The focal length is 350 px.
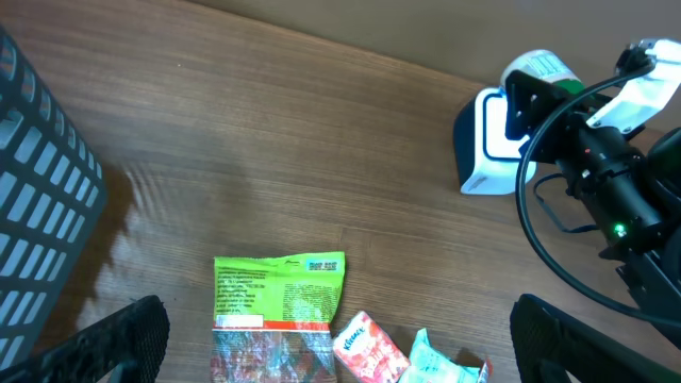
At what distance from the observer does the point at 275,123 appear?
461 mm

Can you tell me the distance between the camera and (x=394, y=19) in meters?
0.475

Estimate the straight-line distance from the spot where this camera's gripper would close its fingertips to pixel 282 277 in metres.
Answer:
0.288

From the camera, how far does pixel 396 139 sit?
48.8cm

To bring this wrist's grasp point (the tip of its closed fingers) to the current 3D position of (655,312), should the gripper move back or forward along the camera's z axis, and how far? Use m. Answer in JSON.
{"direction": "forward", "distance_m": 0.149}

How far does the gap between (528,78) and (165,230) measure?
0.423 meters

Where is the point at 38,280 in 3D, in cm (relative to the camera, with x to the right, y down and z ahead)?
(-26.4, 7.7, 29.9)

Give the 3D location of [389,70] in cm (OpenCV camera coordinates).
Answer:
(7.5, -18.6, 52.8)

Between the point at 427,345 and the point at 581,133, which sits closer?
the point at 581,133

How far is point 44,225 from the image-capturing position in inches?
11.10

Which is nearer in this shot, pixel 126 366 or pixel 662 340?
pixel 126 366

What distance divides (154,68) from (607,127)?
0.519 metres

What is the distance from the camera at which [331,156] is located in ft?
1.509

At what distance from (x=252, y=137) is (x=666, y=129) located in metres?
0.688

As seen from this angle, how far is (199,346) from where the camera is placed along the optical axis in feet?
1.172

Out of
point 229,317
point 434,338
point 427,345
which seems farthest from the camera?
point 434,338

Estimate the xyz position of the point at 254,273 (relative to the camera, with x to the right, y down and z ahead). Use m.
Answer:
(-0.092, 0.087, 0.367)

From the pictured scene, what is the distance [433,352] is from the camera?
368mm

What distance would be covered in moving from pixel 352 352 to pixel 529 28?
0.457 m

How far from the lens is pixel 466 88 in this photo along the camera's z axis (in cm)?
54.6

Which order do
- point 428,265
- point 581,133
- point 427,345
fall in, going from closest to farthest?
point 581,133 < point 427,345 < point 428,265

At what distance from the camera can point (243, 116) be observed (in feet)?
1.495

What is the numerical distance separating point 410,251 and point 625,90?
0.871 ft

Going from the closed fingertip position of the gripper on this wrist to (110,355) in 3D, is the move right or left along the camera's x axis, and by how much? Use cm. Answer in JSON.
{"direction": "left", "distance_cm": 4.9}

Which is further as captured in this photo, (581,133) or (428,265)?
(428,265)

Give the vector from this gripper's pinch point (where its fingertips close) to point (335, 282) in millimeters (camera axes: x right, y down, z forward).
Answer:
(-5, 67, 289)

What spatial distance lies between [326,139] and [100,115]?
0.280 meters
